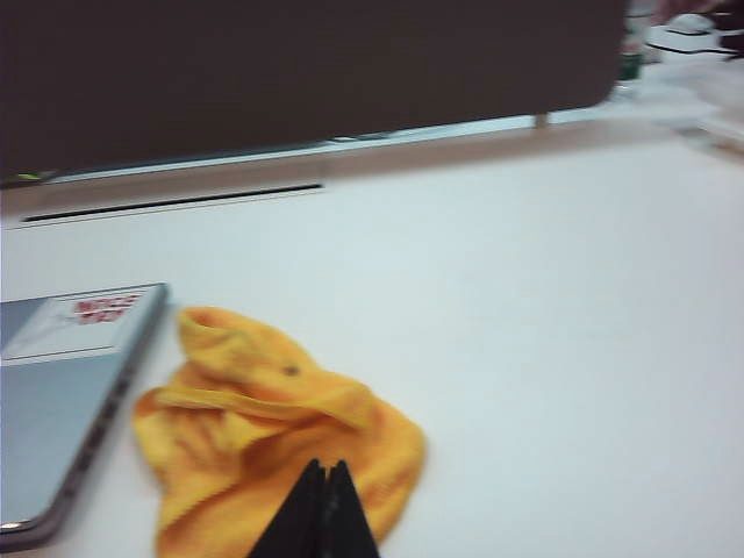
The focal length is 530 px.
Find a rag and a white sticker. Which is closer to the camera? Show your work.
Rag: at (267, 449), depth ≈ 27.7 cm
White sticker: at (91, 312), depth ≈ 41.7 cm
Compare the depths: 27.7 < 41.7
Answer: rag
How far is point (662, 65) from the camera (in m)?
1.001
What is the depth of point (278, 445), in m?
0.279
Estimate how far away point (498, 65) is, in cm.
68.9
